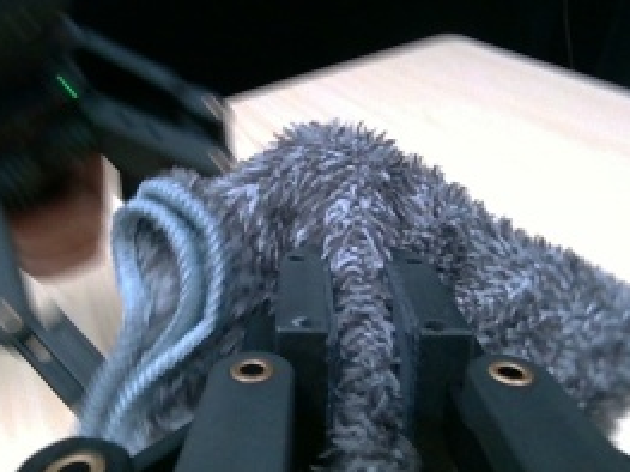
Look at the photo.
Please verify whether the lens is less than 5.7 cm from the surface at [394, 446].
No.
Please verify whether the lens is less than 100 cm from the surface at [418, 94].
Yes.
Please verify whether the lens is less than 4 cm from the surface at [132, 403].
No.
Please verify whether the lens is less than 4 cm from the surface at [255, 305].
No.
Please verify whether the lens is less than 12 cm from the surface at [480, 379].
Yes.
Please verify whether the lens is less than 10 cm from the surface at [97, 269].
No.
